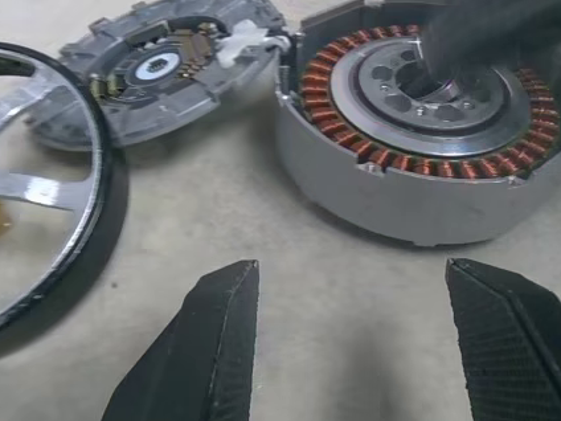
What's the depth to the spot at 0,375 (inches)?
5 in.
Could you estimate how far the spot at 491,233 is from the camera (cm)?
15 cm.
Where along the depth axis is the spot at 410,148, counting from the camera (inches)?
6 in.
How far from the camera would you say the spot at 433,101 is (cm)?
16 cm.
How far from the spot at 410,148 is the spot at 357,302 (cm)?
5 cm.
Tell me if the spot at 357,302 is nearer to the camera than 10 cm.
Nope.
